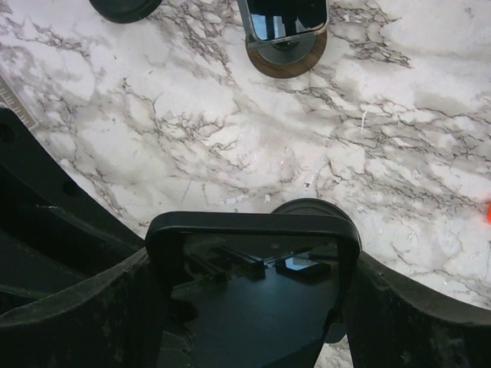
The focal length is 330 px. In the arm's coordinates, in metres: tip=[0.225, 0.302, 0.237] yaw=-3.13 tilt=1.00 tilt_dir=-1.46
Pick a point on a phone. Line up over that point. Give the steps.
Phone: at (278, 20)
Spot straight below the gripper: (253, 248)
Error right in the image ≈ -0.003 m
Error up in the image ≈ 0.208 m
Image right, in the arm's axes = (cos(yaw), sin(yaw)) = (cos(-3.13), sin(-3.13)) = (-1.000, -0.012)
Image up, in the arm's axes = (-sin(yaw), cos(yaw)) = (0.012, -1.000)
Move = error right × image right + error up × image up = -0.003 × (-1.000, -0.012) + 0.208 × (0.012, -1.000) = (0.005, -0.208) m
New position = tip + move = (0.225, 0.302) + (0.005, -0.208) = (0.230, 0.094) m
Distance to move = √(0.005² + (-0.208)²) = 0.208 m
Lined up to begin with (within 0.02 m)? 0.208 ≥ 0.02, so no
